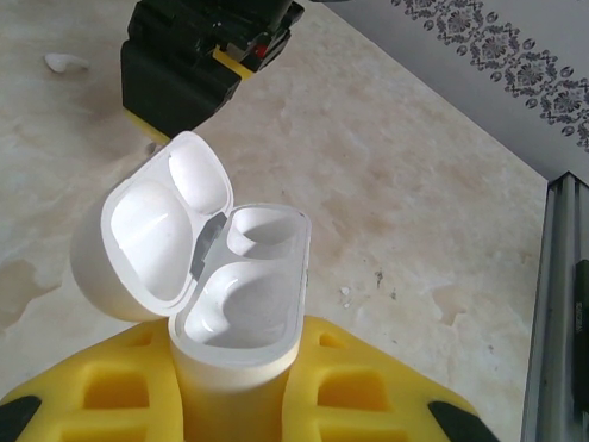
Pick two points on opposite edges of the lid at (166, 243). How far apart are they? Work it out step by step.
Physical size ≈ 2.2 cm
Edge pixels: (118, 186), (196, 279)
Apparent size = √((196 − 118)² + (279 − 186)²) = 121 px
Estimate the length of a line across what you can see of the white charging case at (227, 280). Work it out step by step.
Physical size ≈ 3.7 cm
Edge pixels: (109, 193), (299, 334)
Apparent size = √((299 − 109)² + (334 − 193)²) = 237 px
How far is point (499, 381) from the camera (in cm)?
32.7
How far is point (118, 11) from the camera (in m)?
0.43
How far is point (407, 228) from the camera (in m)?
0.40
